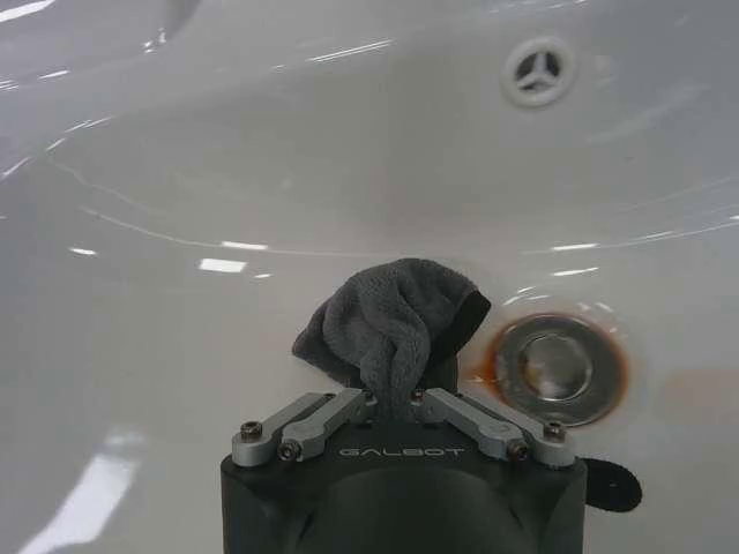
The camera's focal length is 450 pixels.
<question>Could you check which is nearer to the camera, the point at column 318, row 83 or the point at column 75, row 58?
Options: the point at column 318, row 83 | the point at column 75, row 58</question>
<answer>the point at column 318, row 83</answer>
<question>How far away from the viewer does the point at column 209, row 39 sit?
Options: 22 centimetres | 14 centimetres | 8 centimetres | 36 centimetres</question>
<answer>22 centimetres</answer>
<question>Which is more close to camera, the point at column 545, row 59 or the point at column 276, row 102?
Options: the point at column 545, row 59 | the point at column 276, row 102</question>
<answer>the point at column 545, row 59</answer>
